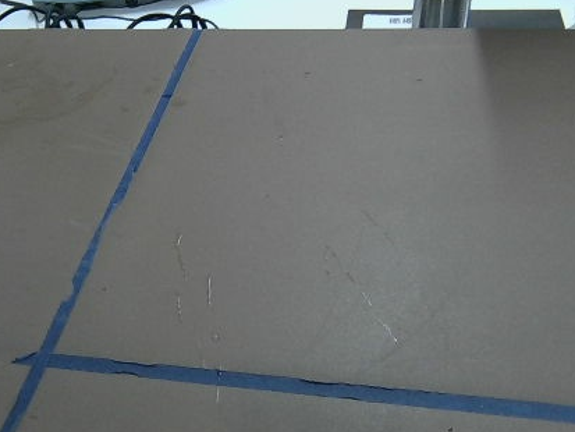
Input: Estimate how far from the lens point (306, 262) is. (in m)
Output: Maybe 0.429 m.
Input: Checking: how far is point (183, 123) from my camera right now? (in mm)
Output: The camera is 549 mm from point (183, 123).
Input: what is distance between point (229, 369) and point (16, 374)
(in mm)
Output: The distance is about 129 mm.
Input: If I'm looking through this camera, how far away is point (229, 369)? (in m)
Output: Estimated at 0.373 m.
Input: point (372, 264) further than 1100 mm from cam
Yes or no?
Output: no
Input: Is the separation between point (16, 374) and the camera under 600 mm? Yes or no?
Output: yes
